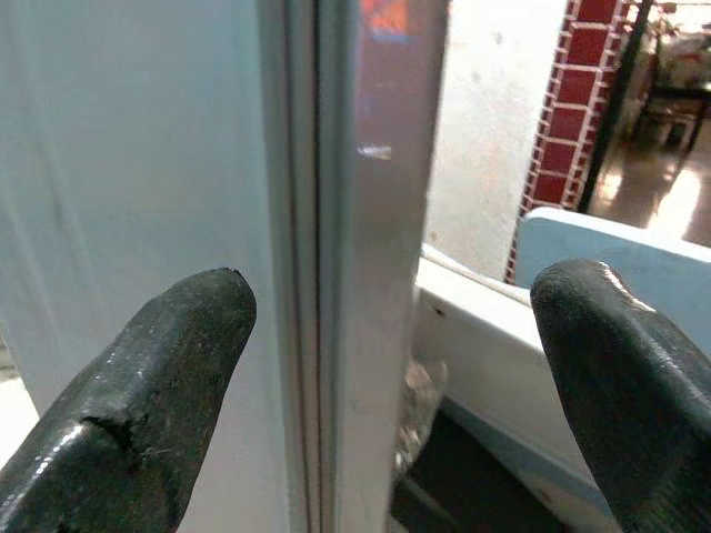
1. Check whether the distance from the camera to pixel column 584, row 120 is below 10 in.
no
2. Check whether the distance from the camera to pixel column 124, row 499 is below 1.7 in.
no
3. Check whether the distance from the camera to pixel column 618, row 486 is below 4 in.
yes
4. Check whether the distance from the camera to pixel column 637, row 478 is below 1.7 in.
no
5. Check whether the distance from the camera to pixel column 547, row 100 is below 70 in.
yes
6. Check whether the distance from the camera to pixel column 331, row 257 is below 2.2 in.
no
